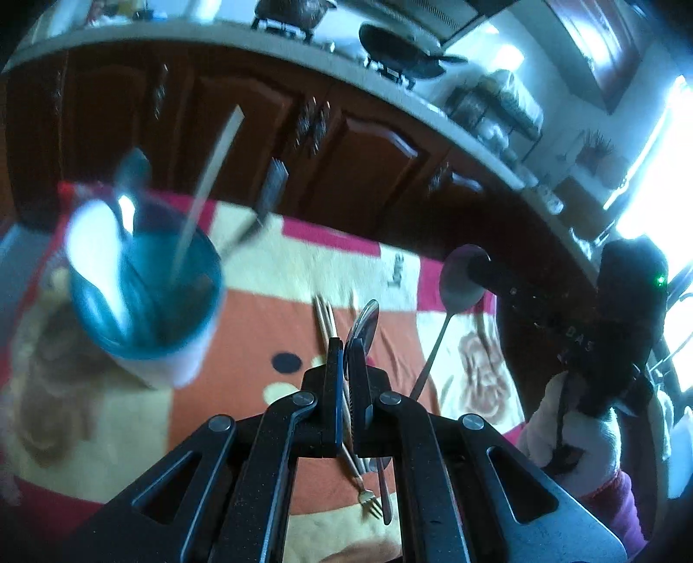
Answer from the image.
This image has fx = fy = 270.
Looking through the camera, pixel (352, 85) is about 52.3 cm away.
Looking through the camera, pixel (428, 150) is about 69.5 cm away.
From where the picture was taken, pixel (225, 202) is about 72.8 cm away.
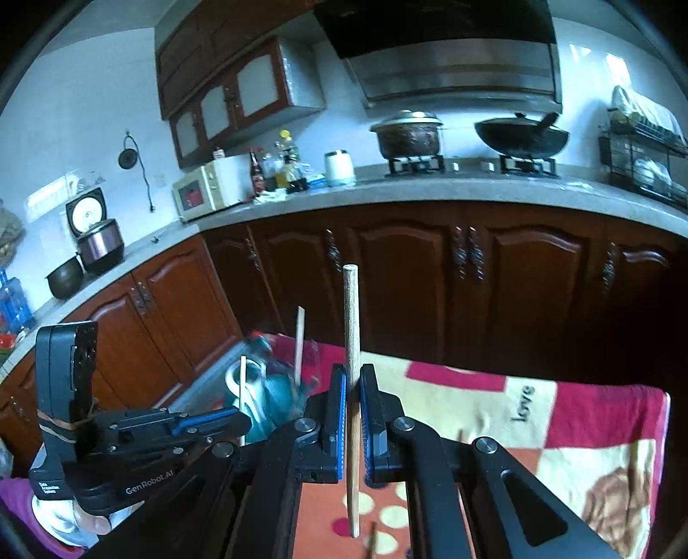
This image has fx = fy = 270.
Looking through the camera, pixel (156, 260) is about 98.2 cm away.
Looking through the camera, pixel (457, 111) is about 84.1 cm away.
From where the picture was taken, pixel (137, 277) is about 90.6 cm away.
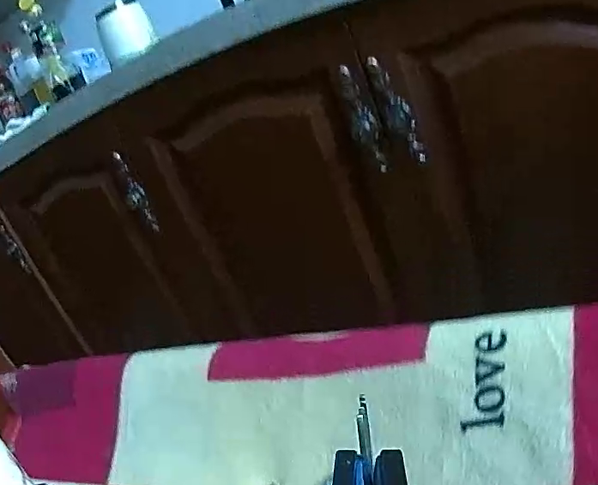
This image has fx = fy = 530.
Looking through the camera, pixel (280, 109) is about 69.4 cm away.
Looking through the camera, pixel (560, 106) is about 56.2 cm away.
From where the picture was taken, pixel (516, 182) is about 63.2 cm away.
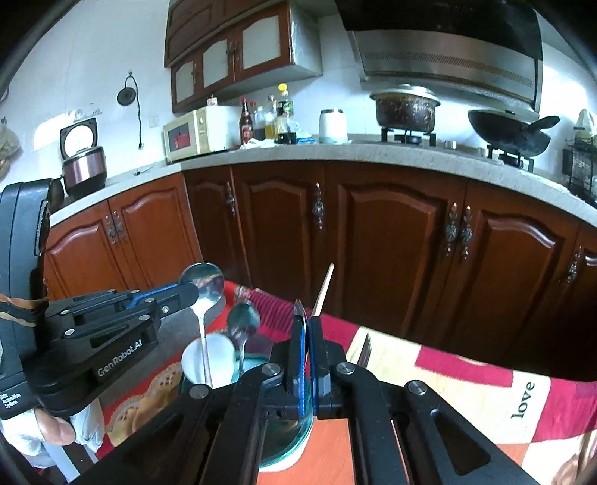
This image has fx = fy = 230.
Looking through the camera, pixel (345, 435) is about 22.5 cm away.
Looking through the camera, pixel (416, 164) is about 47.0 cm away.
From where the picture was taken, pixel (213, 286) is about 17.7 cm away.
